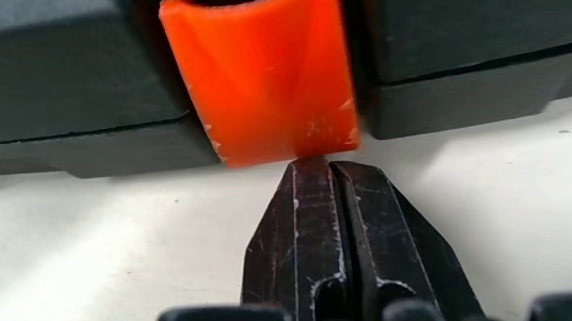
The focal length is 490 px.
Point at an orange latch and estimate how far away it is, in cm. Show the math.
Pixel: (261, 74)
Edges: (181, 75), (347, 50)
Apparent size = √((347 - 181)² + (75 - 50)²) = 168 px
Actual size ≈ 2.7 cm
Distance from the camera = focal length · actual size / apparent size = 490 · 2.7 / 168 = 7.9 cm
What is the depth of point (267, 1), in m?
0.069
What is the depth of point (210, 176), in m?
0.113
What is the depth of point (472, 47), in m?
0.078
